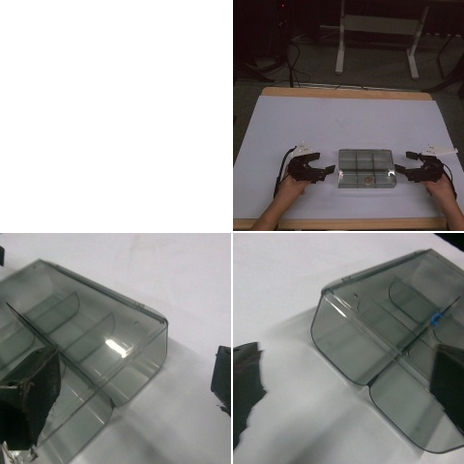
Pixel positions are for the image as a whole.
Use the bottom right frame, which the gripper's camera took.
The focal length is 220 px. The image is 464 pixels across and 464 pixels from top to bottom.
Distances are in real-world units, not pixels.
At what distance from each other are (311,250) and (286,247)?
31 mm

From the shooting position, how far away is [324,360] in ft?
0.539

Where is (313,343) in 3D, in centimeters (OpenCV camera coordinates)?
(-2.8, -0.4, 17.1)

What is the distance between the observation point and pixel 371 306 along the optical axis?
0.226 metres

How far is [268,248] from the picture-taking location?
23.0 cm

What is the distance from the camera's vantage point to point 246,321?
0.160 m

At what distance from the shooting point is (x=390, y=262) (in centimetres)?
20.5

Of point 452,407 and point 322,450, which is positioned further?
point 322,450

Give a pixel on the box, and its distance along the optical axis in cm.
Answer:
[415,339], 21.8 cm

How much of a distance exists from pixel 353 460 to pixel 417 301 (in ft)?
0.649

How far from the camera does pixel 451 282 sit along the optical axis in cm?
25.9

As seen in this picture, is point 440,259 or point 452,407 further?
point 440,259

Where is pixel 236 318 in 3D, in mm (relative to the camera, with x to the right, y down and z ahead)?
(-85, -23, 158)

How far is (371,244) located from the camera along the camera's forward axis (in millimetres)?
335

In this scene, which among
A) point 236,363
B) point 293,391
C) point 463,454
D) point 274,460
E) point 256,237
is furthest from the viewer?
point 256,237

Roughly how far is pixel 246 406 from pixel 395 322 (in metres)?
0.177

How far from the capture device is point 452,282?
25.8cm

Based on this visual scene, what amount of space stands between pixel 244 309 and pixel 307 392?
0.276ft
